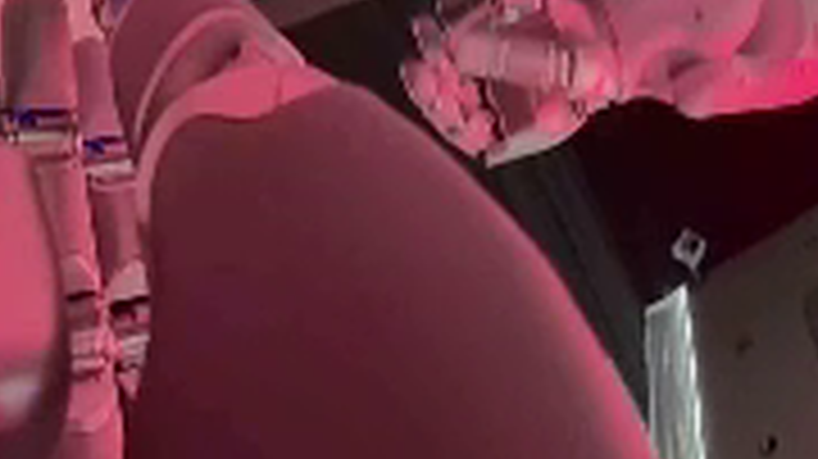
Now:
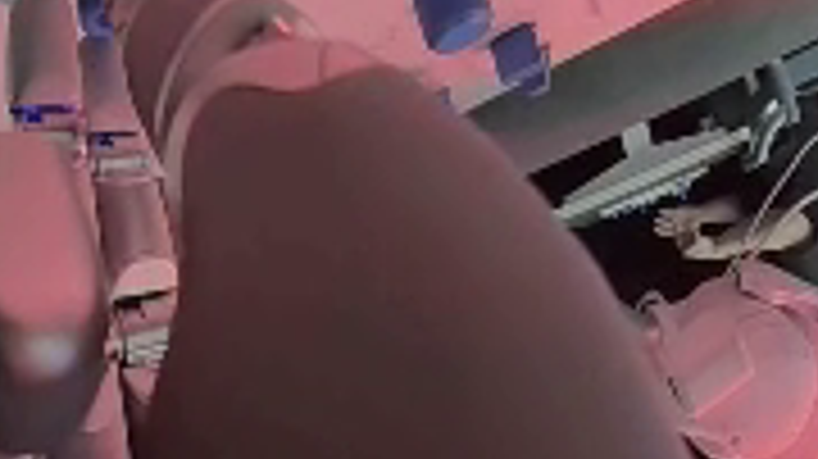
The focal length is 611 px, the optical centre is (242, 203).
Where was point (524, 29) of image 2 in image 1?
out of view
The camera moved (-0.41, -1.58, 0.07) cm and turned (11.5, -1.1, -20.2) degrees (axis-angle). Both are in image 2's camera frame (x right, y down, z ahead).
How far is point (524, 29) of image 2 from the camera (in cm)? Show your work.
Same point in image 1: out of view, so can't triangulate
Estimated depth ~ 25.0 cm
